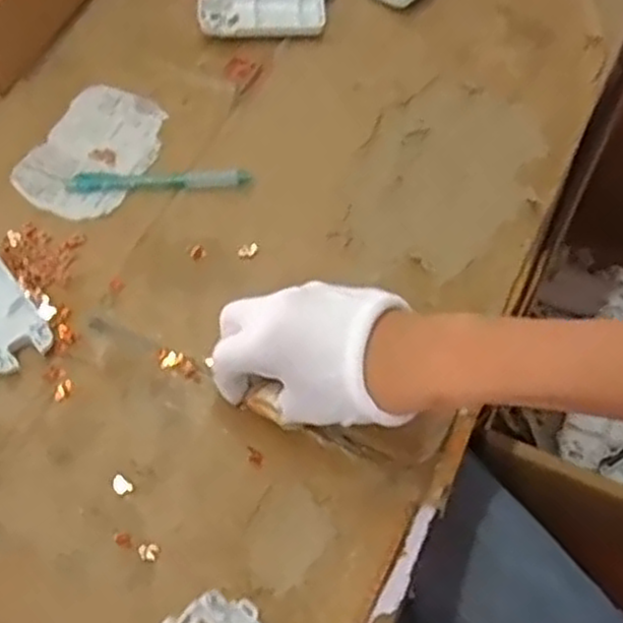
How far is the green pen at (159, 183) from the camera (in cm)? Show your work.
Edge pixels: (67, 183), (251, 181)
Physical size parallel to the image plane ~ 12.9 cm
Size in pixels = sqrt((251 - 67)**2 + (183 - 181)**2) = 184 px
Focal length ~ 770 px
Distance = focal length * physical size / size in pixels = 770 * 12.9 / 184 = 54.0 cm
